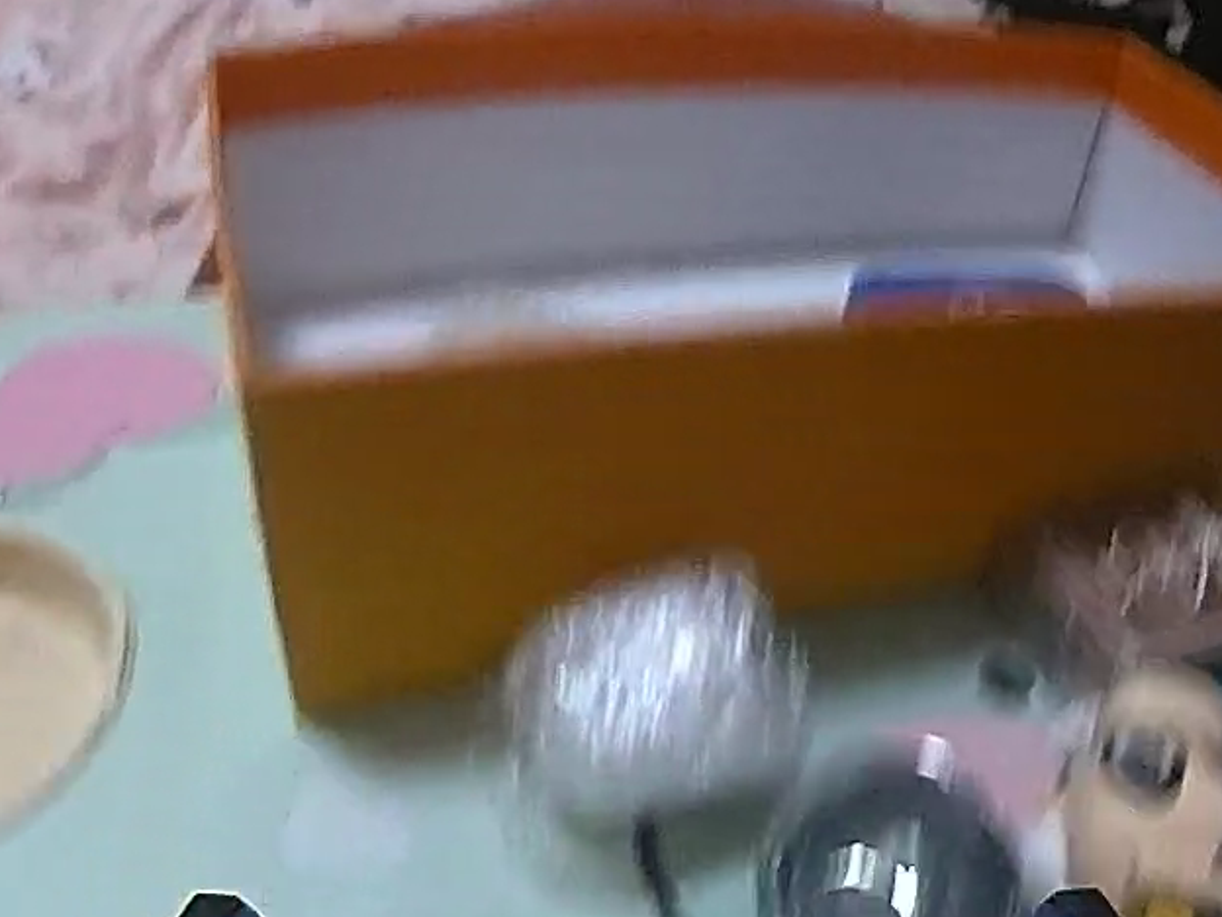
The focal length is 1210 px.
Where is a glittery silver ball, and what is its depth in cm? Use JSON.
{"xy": [660, 700], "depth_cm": 16.4}
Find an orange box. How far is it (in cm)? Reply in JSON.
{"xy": [807, 475], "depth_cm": 18.6}
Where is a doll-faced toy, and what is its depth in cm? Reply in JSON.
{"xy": [1160, 788], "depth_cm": 15.1}
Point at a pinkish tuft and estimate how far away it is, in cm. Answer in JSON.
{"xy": [1179, 573], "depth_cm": 20.1}
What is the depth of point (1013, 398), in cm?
18.7
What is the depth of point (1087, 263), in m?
0.320
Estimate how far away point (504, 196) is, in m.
0.264
